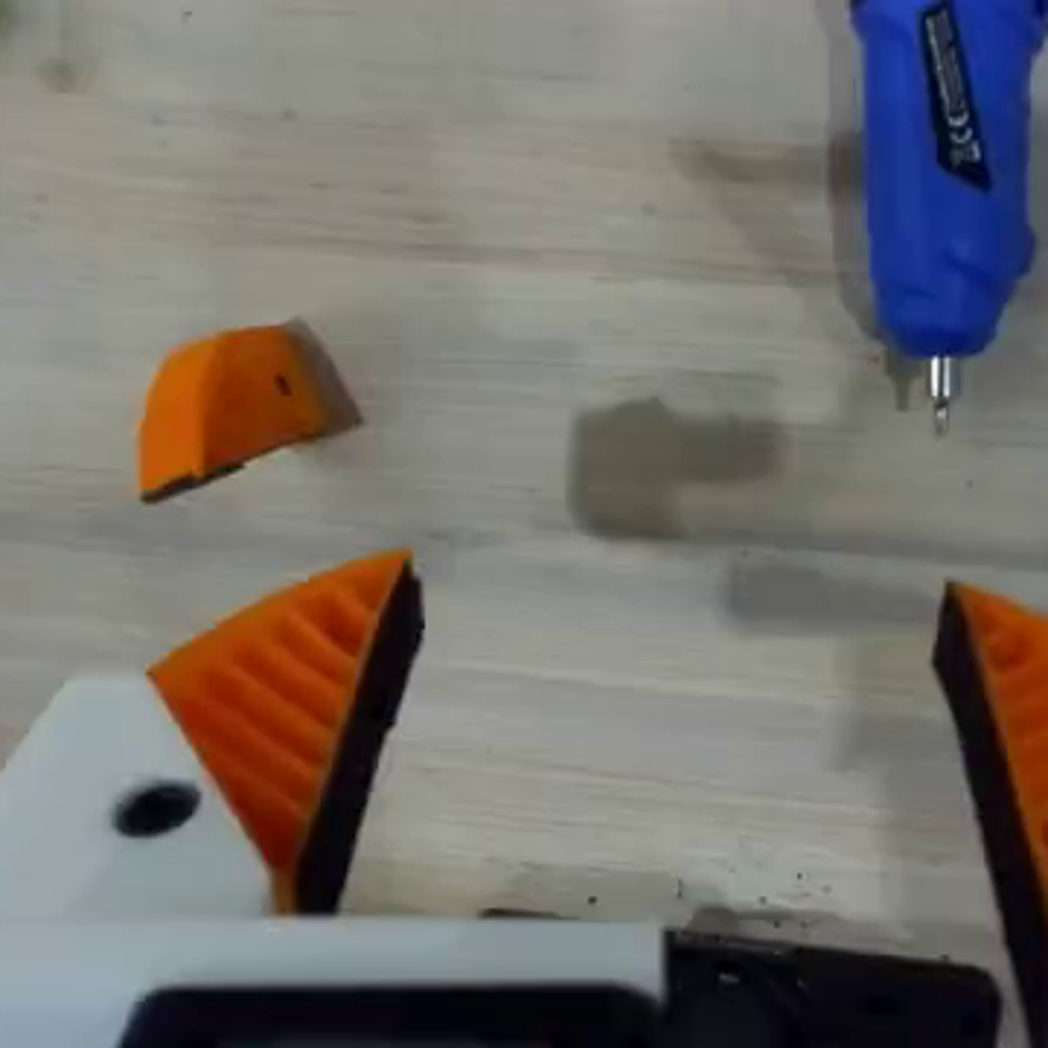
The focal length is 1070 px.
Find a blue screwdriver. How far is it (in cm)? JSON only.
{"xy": [947, 48], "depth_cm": 28.8}
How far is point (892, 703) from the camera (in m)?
0.380
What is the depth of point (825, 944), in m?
0.406
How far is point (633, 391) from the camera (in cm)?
36.3
